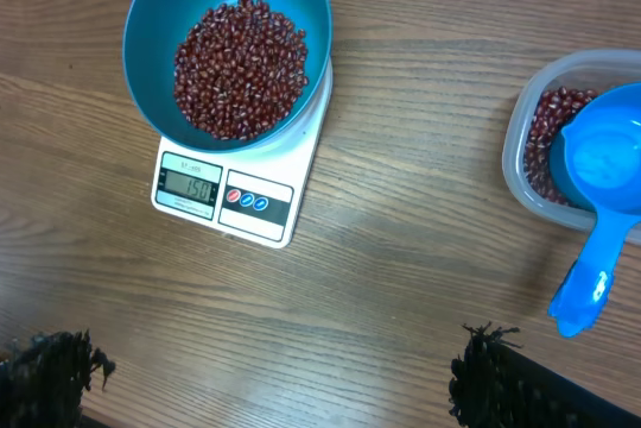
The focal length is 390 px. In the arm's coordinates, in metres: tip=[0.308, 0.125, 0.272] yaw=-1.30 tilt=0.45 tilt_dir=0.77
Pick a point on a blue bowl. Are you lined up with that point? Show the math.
Blue bowl: at (160, 21)
Spot straight below the gripper: (346, 238)
Offset right in the picture ≈ -0.155 m
Offset up in the picture ≈ 0.188 m
Picture right, in the arm's axes = (cos(yaw), sin(yaw)) = (cos(-1.30), sin(-1.30)) = (0.267, -0.964)
Picture up, in the arm's axes = (-sin(yaw), cos(yaw)) = (0.964, 0.267)
Move = offset right × picture right + offset up × picture up = -0.155 × (0.267, -0.964) + 0.188 × (0.964, 0.267) = (0.140, 0.200) m
New position = tip + move = (0.308, 0.125) + (0.140, 0.200) = (0.448, 0.325) m
Length of the move = √(0.140² + 0.200²) = 0.244 m
Lined up (within 0.02 m)? 0.244 ≥ 0.02, so no
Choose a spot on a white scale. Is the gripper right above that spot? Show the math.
White scale: at (235, 190)
Spot straight below the gripper: (346, 238)
Offset right in the picture ≈ -0.106 m
Offset up in the picture ≈ 0.045 m
Picture right, in the arm's axes = (cos(yaw), sin(yaw)) = (cos(-1.30), sin(-1.30)) = (0.267, -0.964)
Picture up, in the arm's axes = (-sin(yaw), cos(yaw)) = (0.964, 0.267)
Move = offset right × picture right + offset up × picture up = -0.106 × (0.267, -0.964) + 0.045 × (0.964, 0.267) = (0.015, 0.114) m
New position = tip + move = (0.308, 0.125) + (0.015, 0.114) = (0.323, 0.239) m
Length of the move = √(0.015² + 0.114²) = 0.115 m
Lined up (within 0.02 m)? 0.115 ≥ 0.02, so no
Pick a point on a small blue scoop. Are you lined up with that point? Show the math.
Small blue scoop: at (604, 156)
Spot straight below the gripper: (346, 238)
Offset right in the picture ≈ 0.192 m
Offset up in the picture ≈ 0.070 m
Picture right, in the arm's axes = (cos(yaw), sin(yaw)) = (cos(-1.30), sin(-1.30)) = (0.267, -0.964)
Picture up, in the arm's axes = (-sin(yaw), cos(yaw)) = (0.964, 0.267)
Move = offset right × picture right + offset up × picture up = 0.192 × (0.267, -0.964) + 0.070 × (0.964, 0.267) = (0.119, -0.166) m
New position = tip + move = (0.308, 0.125) + (0.119, -0.166) = (0.427, -0.041) m
Length of the move = √(0.119² + (-0.166)²) = 0.204 m
Lined up (within 0.02 m)? 0.204 ≥ 0.02, so no
